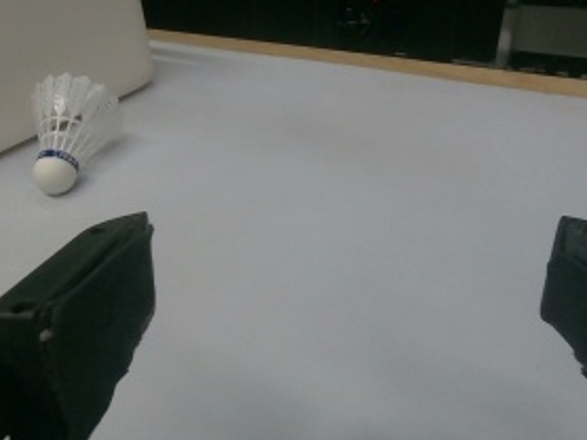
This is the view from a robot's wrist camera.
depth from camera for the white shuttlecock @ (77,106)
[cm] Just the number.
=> 31.2
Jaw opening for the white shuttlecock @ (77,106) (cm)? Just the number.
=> 5.2
